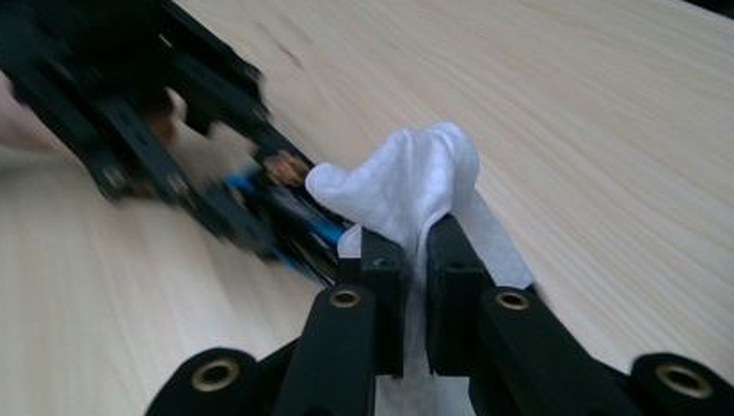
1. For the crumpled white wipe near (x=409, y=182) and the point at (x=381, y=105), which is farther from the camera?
It's the point at (x=381, y=105).
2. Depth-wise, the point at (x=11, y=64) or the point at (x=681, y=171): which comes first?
The point at (x=11, y=64), it seems.
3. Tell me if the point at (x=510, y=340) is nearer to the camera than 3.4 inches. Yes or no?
Yes.
